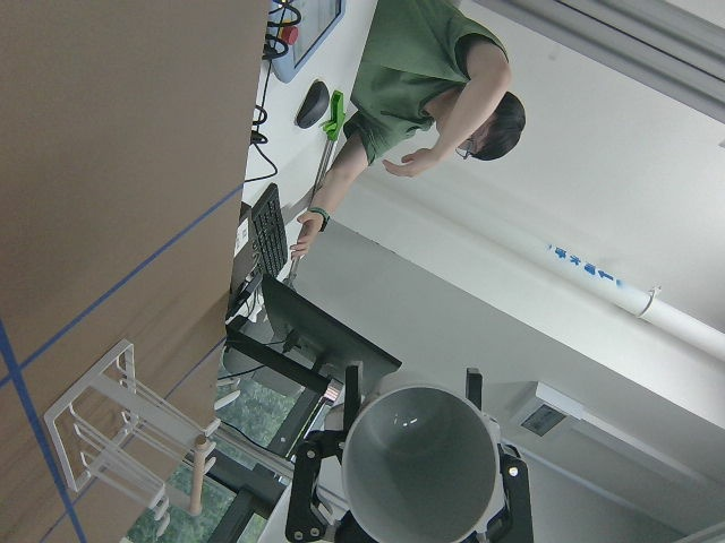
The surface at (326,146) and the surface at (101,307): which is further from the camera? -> surface at (326,146)
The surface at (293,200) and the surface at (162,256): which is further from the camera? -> surface at (293,200)
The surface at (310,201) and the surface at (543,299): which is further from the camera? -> surface at (543,299)
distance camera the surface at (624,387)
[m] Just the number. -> 2.38
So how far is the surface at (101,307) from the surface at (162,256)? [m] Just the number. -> 0.10
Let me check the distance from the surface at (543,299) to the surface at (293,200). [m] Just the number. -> 1.52
